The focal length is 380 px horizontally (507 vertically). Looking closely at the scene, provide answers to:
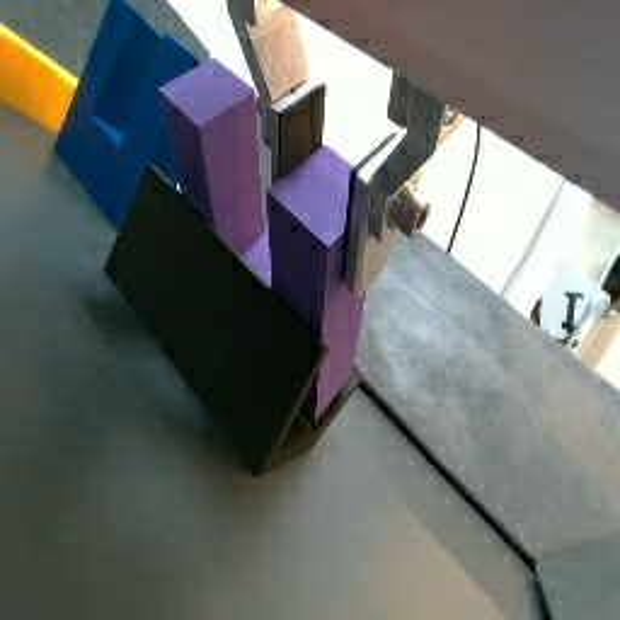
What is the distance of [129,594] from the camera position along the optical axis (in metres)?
0.086

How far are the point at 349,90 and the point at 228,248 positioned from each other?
2.197 feet

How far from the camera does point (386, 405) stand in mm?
364

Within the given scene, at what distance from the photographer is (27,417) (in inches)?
4.03

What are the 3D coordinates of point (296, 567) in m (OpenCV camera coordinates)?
(-0.002, 0.065, 0.129)

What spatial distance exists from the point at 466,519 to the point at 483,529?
0.96 inches

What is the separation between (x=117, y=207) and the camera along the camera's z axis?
25.4 centimetres

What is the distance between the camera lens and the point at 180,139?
16.4 cm

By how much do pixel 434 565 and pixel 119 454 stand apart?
16.5 centimetres

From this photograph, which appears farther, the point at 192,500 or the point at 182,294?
the point at 182,294

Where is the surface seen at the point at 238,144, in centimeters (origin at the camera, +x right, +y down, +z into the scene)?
(-2.8, -5.6, 16.8)

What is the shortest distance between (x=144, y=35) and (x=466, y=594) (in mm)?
343

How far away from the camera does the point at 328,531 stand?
0.157m

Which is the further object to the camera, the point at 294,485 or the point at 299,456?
the point at 299,456

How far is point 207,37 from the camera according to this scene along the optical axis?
728mm

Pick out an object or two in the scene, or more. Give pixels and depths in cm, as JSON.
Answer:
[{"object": "fixture", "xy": [214, 330], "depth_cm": 16.6}]

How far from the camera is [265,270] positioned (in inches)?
7.87

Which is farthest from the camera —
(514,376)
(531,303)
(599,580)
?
(531,303)
